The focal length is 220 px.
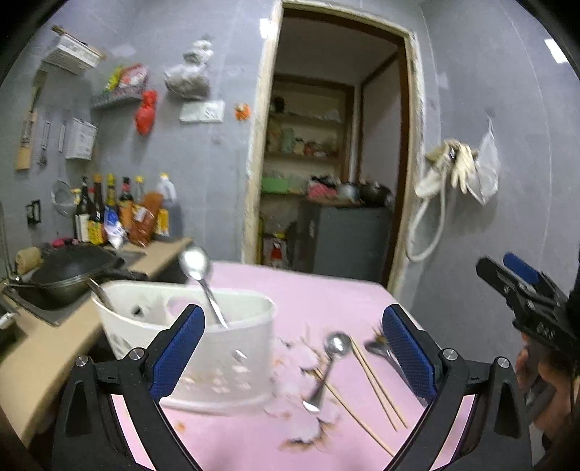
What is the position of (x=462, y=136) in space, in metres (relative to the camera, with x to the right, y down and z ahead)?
(0.736, -0.468, 0.658)

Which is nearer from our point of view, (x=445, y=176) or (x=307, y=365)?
(x=307, y=365)

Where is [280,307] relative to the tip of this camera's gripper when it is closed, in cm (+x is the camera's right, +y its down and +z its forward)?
(-2.0, 8.5, 28.0)

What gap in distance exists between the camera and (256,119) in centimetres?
74.9

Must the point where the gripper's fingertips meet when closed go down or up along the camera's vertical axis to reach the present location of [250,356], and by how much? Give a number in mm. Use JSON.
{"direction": "down", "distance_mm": 61}

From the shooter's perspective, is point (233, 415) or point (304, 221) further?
point (304, 221)

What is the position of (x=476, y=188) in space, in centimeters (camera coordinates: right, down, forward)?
(65.2, -20.0, 56.4)

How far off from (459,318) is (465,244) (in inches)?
11.88

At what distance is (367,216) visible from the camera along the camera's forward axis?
1.292 metres

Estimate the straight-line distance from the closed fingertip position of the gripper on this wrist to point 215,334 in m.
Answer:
0.071

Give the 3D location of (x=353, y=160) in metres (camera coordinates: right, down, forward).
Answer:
(0.589, -0.797, 1.945)

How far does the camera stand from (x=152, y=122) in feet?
2.157

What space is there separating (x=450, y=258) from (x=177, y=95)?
1.329 metres

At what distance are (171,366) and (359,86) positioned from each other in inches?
95.90

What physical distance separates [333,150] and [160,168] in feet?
5.741

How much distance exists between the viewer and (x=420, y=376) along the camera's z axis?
6.2cm

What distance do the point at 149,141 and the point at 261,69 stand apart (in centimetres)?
54.1

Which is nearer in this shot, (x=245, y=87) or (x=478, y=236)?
(x=478, y=236)

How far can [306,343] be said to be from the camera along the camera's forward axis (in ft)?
1.053

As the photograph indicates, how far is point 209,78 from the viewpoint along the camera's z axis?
0.660m

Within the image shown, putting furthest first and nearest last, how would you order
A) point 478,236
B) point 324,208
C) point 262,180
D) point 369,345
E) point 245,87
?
1. point 262,180
2. point 324,208
3. point 245,87
4. point 478,236
5. point 369,345

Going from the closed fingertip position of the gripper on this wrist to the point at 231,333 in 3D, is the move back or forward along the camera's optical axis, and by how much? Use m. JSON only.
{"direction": "forward", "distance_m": 0.028}

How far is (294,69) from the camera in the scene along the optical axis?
1.679m

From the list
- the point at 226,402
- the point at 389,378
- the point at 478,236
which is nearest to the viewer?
the point at 226,402

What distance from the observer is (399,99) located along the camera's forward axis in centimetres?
112.6

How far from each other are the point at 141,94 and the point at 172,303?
90.9 cm

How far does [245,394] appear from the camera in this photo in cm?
18.4
